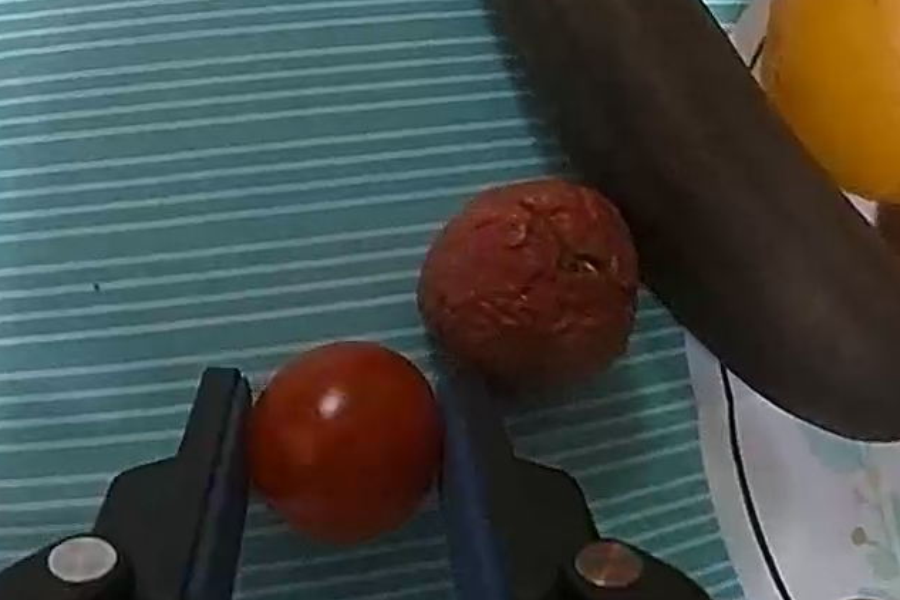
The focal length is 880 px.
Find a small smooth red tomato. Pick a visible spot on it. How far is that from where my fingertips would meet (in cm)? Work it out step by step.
Where the fingertips would meet: at (327, 405), depth ≈ 13.1 cm
Small smooth red tomato: at (346, 435), depth ≈ 10.3 cm
Forward = object depth - fingertip depth = 10.3 - 13.1 = -2.8 cm
Right of the fingertips ≈ 0.2 cm
Down from the fingertips ≈ -0.3 cm
Straight-line distance = √(forward² + right² + down²) = √((-2.8)² + 0.2² + (-0.3)²) = 2.8 cm
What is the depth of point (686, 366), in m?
0.140
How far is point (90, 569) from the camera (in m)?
0.073
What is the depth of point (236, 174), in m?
0.143
